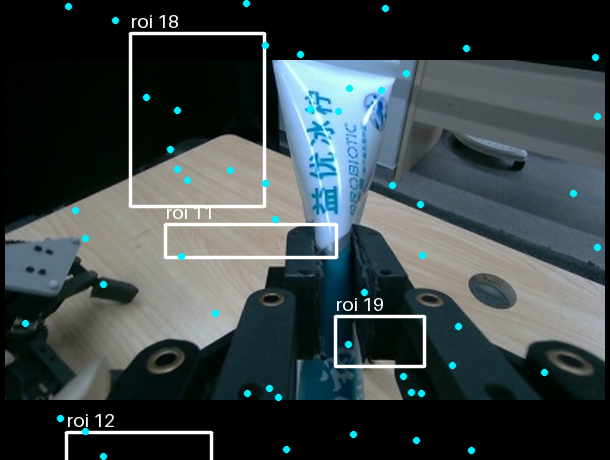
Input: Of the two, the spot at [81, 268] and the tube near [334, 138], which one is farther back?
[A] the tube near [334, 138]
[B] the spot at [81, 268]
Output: B
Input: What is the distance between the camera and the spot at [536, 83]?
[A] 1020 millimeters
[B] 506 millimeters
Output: A
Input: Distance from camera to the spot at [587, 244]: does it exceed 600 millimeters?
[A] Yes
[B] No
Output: A
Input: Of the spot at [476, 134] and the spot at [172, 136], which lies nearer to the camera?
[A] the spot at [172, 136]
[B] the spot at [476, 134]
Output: B
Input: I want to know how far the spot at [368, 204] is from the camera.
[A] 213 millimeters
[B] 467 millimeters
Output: B
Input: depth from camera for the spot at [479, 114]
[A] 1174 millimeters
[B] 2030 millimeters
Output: A
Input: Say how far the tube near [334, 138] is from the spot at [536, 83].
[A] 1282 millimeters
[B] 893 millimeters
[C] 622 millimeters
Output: A
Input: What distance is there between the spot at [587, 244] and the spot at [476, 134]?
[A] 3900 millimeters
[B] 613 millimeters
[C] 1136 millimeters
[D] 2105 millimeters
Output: B
